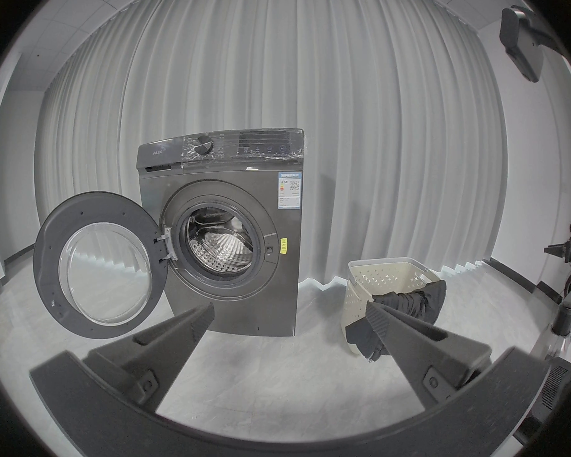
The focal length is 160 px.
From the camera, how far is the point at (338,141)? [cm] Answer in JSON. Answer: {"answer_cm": 78.0}
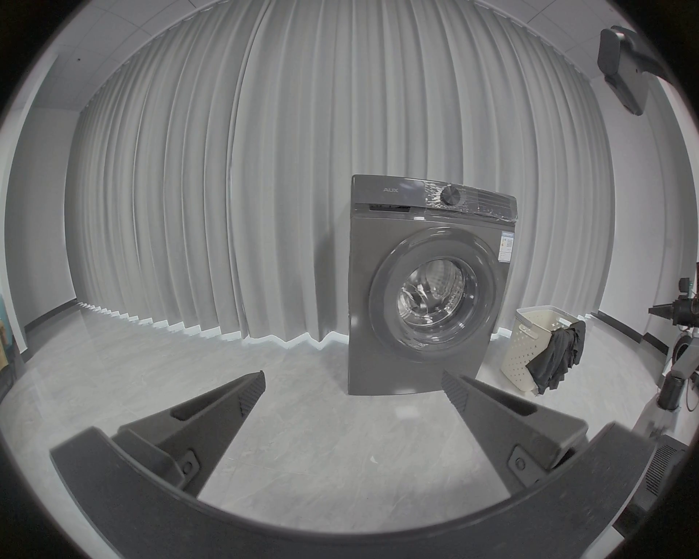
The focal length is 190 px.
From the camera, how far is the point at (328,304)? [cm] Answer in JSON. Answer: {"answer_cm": 110.8}
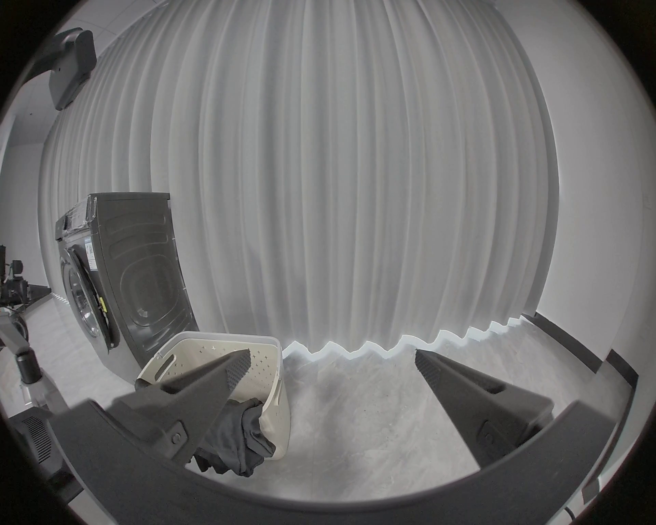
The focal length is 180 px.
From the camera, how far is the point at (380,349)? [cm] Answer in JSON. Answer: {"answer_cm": 87.6}
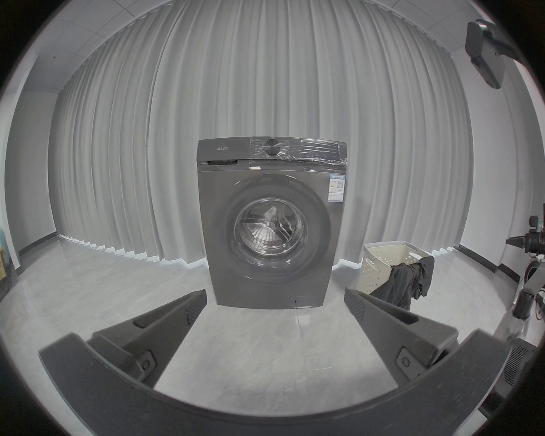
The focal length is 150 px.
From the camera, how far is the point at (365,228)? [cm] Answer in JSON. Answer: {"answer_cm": 104.1}
